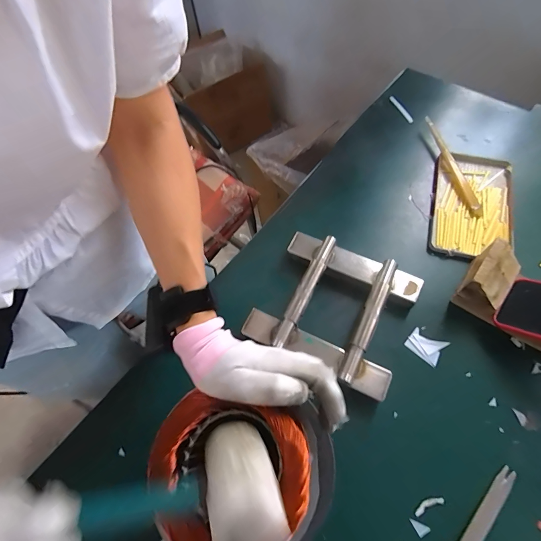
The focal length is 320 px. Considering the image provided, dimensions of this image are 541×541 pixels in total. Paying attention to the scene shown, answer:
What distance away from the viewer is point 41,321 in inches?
13.09

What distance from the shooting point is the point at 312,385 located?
0.839 feet

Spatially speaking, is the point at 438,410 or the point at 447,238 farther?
the point at 447,238

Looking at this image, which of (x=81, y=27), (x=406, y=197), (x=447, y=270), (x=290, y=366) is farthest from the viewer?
(x=406, y=197)

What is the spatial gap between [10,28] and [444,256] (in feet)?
1.711

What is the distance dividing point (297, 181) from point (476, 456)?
769 mm

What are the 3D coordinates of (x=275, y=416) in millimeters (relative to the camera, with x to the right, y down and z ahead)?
(5, 125, 272)

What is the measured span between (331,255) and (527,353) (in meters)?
0.284

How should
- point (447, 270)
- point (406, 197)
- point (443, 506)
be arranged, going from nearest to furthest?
point (443, 506) < point (447, 270) < point (406, 197)

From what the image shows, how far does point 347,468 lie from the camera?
0.381 m

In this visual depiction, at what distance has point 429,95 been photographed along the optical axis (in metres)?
0.633

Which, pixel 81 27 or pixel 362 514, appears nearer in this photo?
pixel 81 27

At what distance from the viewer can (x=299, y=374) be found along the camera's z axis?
26.3 cm

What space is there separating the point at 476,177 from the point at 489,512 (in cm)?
47.9

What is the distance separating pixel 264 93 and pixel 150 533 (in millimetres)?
1505

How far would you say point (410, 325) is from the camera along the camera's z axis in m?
0.443

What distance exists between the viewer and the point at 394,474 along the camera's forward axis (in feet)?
1.218

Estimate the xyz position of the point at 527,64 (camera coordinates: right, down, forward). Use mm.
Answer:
(961, -770, 1189)

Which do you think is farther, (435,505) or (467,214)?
(467,214)

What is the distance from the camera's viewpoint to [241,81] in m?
1.367

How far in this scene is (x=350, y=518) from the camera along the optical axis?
1.167ft

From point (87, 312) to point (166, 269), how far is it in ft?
0.435

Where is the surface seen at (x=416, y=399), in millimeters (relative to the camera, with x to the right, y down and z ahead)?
(183, 162, 398)
